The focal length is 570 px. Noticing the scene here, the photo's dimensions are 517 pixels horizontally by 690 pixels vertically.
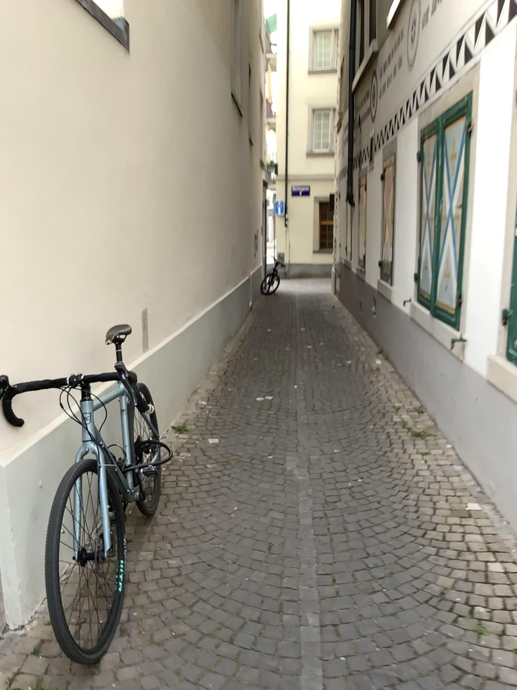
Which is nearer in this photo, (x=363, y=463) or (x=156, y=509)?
(x=156, y=509)

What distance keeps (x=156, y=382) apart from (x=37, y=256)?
199 cm

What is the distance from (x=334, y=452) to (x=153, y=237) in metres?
1.96

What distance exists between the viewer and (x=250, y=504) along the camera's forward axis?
3.25 metres

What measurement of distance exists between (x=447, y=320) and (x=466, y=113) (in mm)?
1457

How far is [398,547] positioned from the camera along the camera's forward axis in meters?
2.77

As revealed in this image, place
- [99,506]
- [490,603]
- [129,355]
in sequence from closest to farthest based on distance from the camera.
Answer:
[99,506], [490,603], [129,355]

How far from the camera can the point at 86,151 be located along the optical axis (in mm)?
2795

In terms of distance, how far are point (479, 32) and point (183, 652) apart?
11.7ft

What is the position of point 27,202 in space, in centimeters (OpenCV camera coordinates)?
(-90, -54, 222)

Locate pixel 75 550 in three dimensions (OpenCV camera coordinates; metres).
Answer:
(-0.68, 0.76, 2.11)

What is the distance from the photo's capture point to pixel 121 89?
329 centimetres

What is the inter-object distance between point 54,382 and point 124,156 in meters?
1.73

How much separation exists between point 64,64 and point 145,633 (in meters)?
2.38

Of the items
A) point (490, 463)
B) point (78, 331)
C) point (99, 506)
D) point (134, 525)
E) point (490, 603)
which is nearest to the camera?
point (99, 506)

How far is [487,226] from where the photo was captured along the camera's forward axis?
3.33 m

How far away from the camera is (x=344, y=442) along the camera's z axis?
4211 mm

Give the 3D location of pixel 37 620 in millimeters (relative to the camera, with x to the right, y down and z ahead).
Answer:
(-836, 1042, 2162)

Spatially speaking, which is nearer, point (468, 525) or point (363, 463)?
point (468, 525)

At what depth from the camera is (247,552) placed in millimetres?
2742

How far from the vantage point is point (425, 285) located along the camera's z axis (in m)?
4.77

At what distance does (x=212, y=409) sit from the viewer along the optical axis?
16.2 ft
